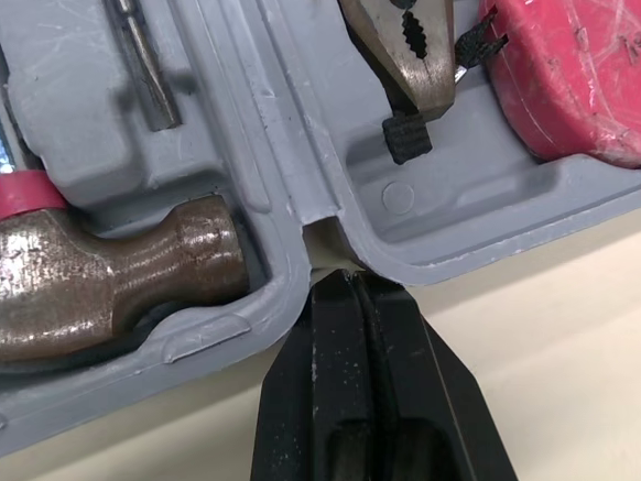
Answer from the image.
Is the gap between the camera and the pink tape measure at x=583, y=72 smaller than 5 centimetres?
No.

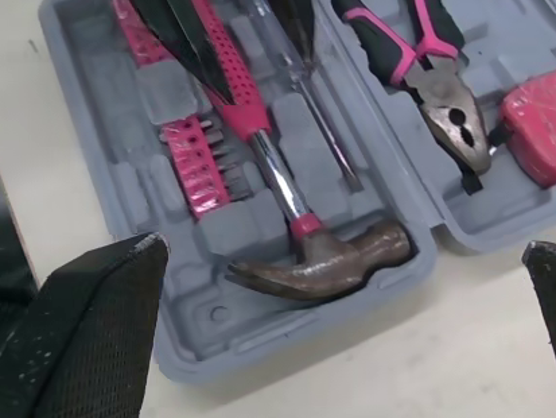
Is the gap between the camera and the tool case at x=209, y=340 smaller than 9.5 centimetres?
No.

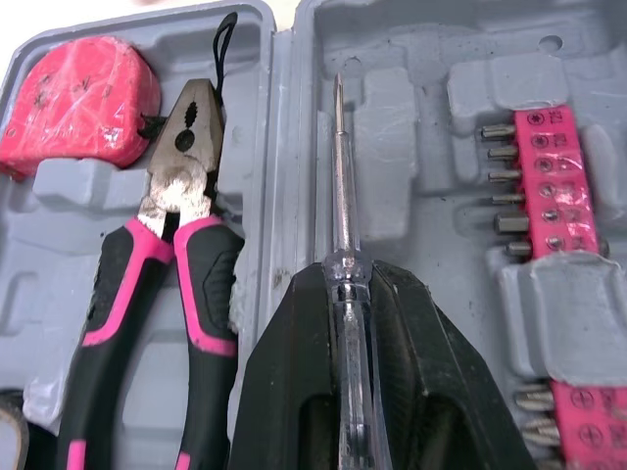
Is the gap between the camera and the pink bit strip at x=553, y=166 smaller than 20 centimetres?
Yes.

